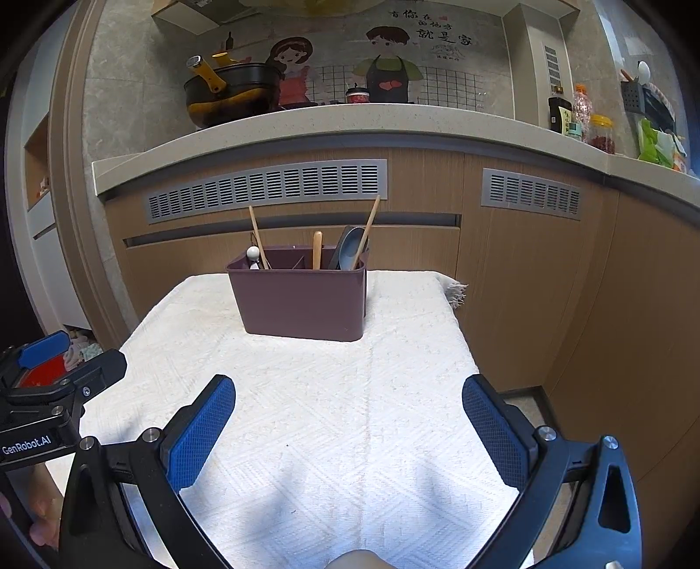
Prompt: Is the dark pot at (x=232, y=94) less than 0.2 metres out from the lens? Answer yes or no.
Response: No.

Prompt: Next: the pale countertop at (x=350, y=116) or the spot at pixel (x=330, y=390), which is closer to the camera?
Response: Should be the spot at pixel (x=330, y=390).

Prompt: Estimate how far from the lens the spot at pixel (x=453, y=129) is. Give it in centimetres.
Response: 39 centimetres from the camera.

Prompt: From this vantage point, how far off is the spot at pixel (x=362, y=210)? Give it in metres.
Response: The spot at pixel (x=362, y=210) sits about 0.51 metres away.

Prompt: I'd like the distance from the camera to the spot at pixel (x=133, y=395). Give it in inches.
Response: Roughly 10 inches from the viewpoint.

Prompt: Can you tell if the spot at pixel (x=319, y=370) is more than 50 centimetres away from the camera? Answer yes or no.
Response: No.

